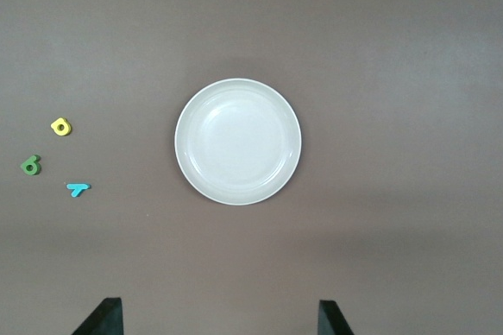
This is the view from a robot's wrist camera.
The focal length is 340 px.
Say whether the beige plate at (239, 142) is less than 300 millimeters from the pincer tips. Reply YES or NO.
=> NO
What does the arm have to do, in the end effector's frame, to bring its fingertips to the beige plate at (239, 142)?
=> 5 millimeters right / 85 millimeters up / 392 millimeters forward
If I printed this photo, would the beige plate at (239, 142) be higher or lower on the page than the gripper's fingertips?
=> higher
